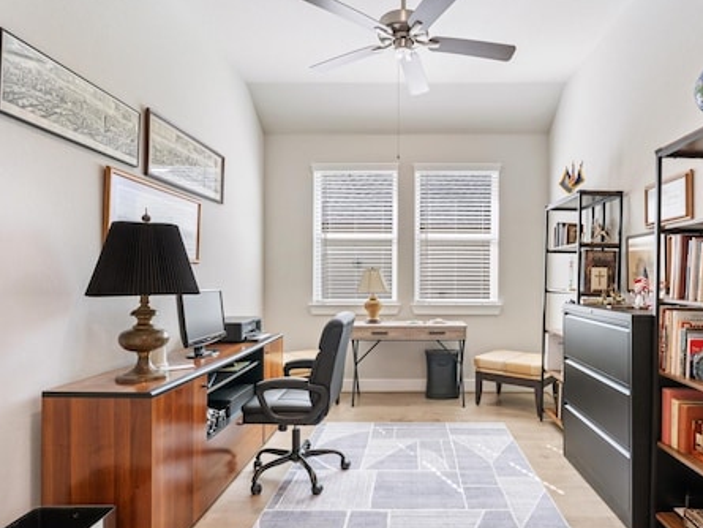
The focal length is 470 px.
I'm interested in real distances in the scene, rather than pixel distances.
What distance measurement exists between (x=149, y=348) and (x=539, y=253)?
3973mm

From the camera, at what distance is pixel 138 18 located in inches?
116

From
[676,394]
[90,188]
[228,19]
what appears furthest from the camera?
[228,19]

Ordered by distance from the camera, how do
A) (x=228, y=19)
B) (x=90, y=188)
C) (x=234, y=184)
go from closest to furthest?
(x=90, y=188), (x=228, y=19), (x=234, y=184)

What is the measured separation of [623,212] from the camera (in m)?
3.25

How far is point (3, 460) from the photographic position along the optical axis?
193 centimetres

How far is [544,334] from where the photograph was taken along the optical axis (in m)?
4.06

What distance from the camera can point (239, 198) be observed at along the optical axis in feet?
14.9

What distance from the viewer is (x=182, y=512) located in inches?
89.1

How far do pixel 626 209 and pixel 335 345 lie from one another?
2.29 metres

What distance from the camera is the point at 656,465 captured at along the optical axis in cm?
209

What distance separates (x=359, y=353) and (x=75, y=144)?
340 cm

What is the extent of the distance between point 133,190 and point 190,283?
91 cm

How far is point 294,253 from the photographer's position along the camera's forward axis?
5.28m

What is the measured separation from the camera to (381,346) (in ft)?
16.5

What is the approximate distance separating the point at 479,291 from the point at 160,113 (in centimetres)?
343

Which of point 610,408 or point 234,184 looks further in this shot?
point 234,184

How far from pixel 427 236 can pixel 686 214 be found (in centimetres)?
289

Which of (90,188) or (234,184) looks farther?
(234,184)

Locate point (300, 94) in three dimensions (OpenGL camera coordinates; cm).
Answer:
(-48, 168, -482)

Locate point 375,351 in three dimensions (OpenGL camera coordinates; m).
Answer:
(0.27, -0.95, -5.06)

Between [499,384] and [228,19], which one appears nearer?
[228,19]

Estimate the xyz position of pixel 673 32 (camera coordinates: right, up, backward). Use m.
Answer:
(1.85, 1.33, -2.56)
